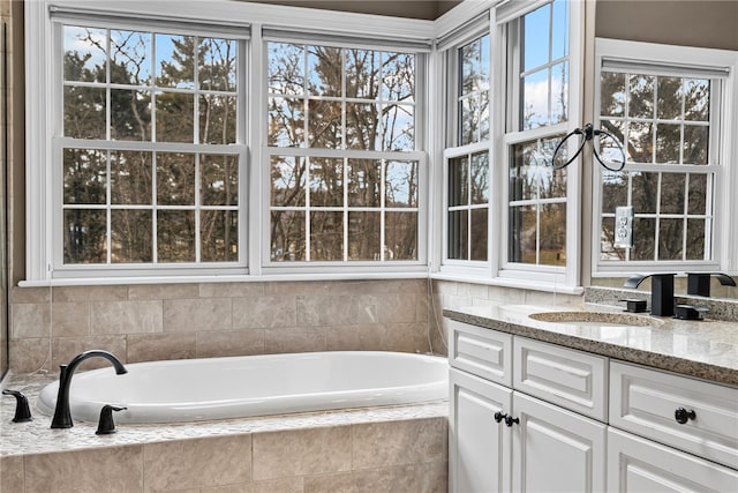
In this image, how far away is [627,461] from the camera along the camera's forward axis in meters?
1.76

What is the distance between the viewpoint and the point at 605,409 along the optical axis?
1.83 meters

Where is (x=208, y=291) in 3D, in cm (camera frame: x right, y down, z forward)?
(-88, 25, 383)

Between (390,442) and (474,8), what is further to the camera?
(474,8)

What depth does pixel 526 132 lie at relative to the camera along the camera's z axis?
11.2 feet

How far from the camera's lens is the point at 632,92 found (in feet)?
8.52

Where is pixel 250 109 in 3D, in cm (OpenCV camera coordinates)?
(-66, -77, 392)

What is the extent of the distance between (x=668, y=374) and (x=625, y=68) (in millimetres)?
1434

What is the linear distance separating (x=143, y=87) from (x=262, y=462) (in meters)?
2.24

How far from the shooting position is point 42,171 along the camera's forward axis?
3.58 metres

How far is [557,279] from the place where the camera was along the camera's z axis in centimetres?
312

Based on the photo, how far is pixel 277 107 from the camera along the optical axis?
4055 mm

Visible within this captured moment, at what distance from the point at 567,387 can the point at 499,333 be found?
1.27ft

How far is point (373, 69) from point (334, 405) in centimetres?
227

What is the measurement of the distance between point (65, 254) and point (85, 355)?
133 centimetres

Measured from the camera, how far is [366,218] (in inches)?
167

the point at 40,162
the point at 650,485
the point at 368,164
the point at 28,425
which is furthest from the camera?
the point at 368,164

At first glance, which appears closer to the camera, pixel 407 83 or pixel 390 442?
pixel 390 442

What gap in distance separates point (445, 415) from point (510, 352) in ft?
1.92

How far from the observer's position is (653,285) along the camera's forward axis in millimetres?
2395

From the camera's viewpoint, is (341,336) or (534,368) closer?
(534,368)

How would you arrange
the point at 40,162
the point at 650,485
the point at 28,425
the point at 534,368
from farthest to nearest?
the point at 40,162 → the point at 28,425 → the point at 534,368 → the point at 650,485

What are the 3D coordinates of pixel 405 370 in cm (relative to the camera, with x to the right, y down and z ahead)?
(20, 68, 384)
